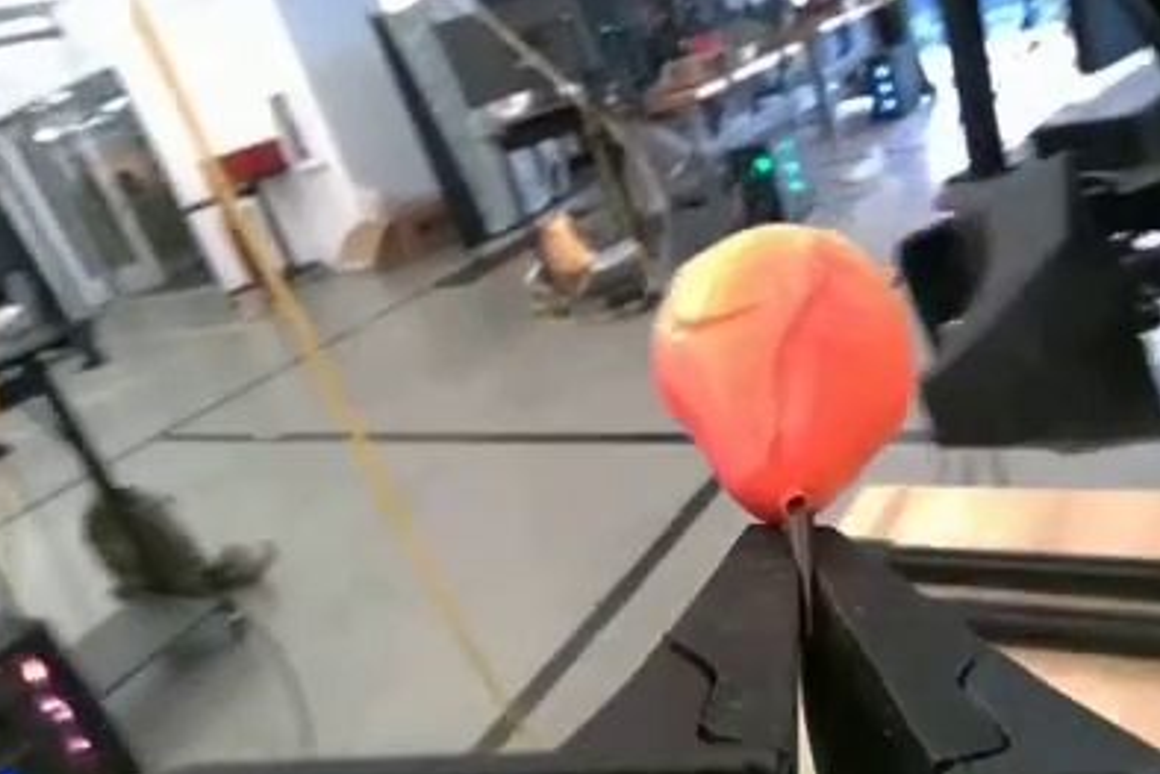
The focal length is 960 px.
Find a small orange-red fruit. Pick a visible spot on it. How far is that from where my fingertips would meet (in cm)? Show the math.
Where the fingertips would meet: at (790, 559), depth ≈ 11.0 cm
Small orange-red fruit: at (781, 369), depth ≈ 10.4 cm
Ahead = object depth − fingertip depth = 10.4 − 11.0 = -0.6 cm
Right of the fingertips ≈ -0.1 cm
Down from the fingertips ≈ -2.2 cm
Total distance = √(ahead² + right² + down²) = √((-0.6)² + (-0.1)² + (-2.2)²) = 2.3 cm
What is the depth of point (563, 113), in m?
4.762
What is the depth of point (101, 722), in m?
2.163
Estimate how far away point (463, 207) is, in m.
6.197
